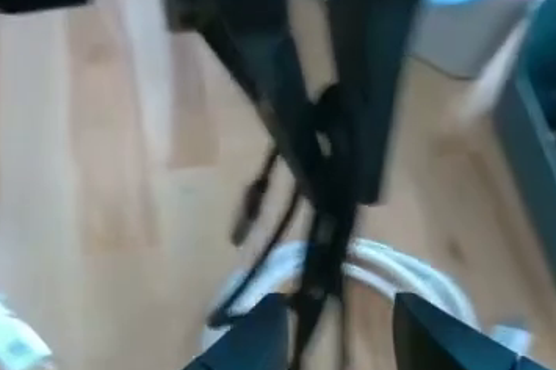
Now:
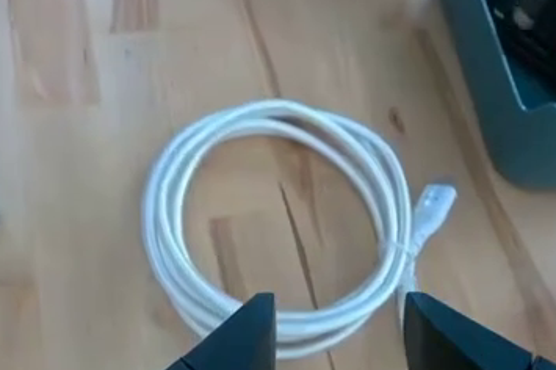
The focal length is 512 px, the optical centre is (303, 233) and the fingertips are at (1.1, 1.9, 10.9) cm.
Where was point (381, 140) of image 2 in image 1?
[444, 277]
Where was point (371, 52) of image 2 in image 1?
[428, 180]
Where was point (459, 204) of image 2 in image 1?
[530, 348]
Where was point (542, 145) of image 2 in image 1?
out of view
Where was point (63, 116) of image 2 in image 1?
[124, 260]
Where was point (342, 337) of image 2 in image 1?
out of view
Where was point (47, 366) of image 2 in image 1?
out of view
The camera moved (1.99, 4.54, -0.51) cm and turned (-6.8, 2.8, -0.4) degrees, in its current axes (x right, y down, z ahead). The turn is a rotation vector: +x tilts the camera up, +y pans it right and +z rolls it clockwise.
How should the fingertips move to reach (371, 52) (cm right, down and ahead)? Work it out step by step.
Same point in image 1: (428, 180)
Lens distortion: small
Corrected for the turn = (428, 180) rotated by (6.8, -2.8, 0.4) degrees = (404, 119)
Shift in y = 119 - 52 = 67 px
Pixels from centre = 119 - 233 = -114 px
Depth = (focal length * move down - pixels from centre * move ahead) / shift = (512 * 4.54 - (-114) * (-0.51)) / 67 = (2324.48 - 58.14) / 67 = 2266.34 / 67 = 33.8 cm
Right of the camera = (x - centre x) * depth / focal length = (371 - 303) * 33.8 / 512 = 4.5 cm
Down from the camera = (y - centre y) * depth / focal length = (52 - 233) * 33.8 / 512 = -11.9 cm
From the fingertips = (right, down, depth) - fingertips = (4.5, -11.9, 33.8) - (1.1, 1.9, 10.9) = (3.4, -13.8, 22.9) cm
Would the fingertips close on that exact spot? no
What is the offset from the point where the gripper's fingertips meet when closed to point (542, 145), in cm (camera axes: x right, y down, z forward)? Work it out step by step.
Same point in image 1: out of view, so can't triangulate
Depth ~ 27.9 cm
Right of the camera ~ 13.2 cm
Down from the camera ~ -4.8 cm
From the fingertips = (right, down, depth) - fingertips = (13.2, -4.8, 27.9) - (1.1, 1.9, 10.9) = (12.1, -6.7, 17.0) cm
Would the fingertips close on that exact spot? no
